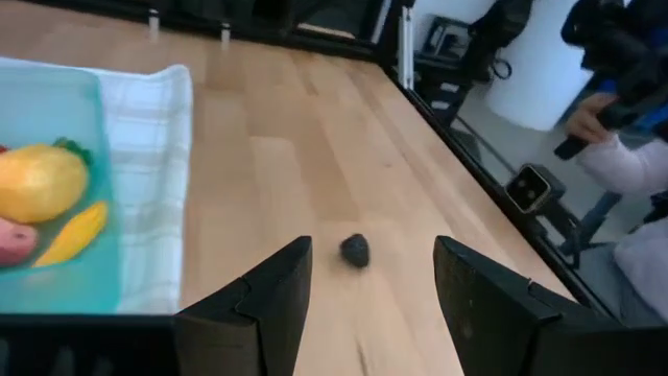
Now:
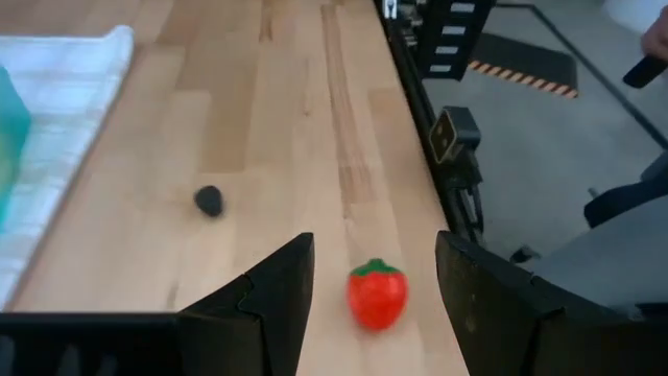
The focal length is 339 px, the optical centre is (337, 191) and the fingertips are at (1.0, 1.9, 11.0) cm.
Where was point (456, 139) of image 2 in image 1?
[549, 190]
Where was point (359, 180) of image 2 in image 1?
[466, 230]
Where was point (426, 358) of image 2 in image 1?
out of view
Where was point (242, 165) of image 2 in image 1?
[359, 214]
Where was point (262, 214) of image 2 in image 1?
[404, 265]
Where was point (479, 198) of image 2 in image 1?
[575, 241]
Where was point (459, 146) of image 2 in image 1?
[549, 196]
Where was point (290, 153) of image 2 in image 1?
[395, 202]
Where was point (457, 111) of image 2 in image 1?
[538, 167]
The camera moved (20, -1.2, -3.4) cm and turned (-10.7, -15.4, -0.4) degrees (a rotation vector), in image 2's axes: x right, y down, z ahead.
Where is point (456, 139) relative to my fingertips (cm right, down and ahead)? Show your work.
Same point in image 1: (549, 190)
Lens distortion: small
With the camera's turn undone = (549, 190) rotated by (10.7, 15.4, 0.4) degrees = (713, 119)
Disparity in x = 713 - 456 = 257 px
Pixels from centre = 713 - 337 = 376 px
Depth = (focal length * move right - pixels from centre * move ahead) / disparity = (339 * 20 - 376 * (-3.4)) / 257 = (6780 - (-1278.4)) / 257 = 8058.4 / 257 = 31.4 cm
Right of the camera = (x - centre x) * depth / focal length = (456 - 337) * 31.4 / 339 = 11.0 cm
Down from the camera = (y - centre y) * depth / focal length = (139 - 191) * 31.4 / 339 = -4.8 cm
From the fingertips = (right, down, depth) - fingertips = (11.0, -4.8, 31.4) - (1.0, 1.9, 11.0) = (10.0, -6.7, 20.4) cm
Between the fingers? no
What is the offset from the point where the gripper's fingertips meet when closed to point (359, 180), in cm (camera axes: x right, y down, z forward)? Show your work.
Same point in image 1: (466, 230)
Lens distortion: small
With the camera's turn undone = (466, 230) rotated by (10.7, 15.4, 0.4) degrees = (584, 169)
Disparity in x = 584 - 359 = 225 px
Pixels from centre = 584 - 337 = 247 px
Depth = (focal length * move right - pixels from centre * move ahead) / disparity = (339 * 20 - 247 * (-3.4)) / 225 = (6780 - (-839.8)) / 225 = 7619.8 / 225 = 33.9 cm
Right of the camera = (x - centre x) * depth / focal length = (359 - 337) * 33.9 / 339 = 2.2 cm
Down from the camera = (y - centre y) * depth / focal length = (180 - 191) * 33.9 / 339 = -1.1 cm
From the fingertips = (right, down, depth) - fingertips = (2.2, -1.1, 33.9) - (1.0, 1.9, 11.0) = (1.2, -3.0, 22.9) cm
Between the fingers? no
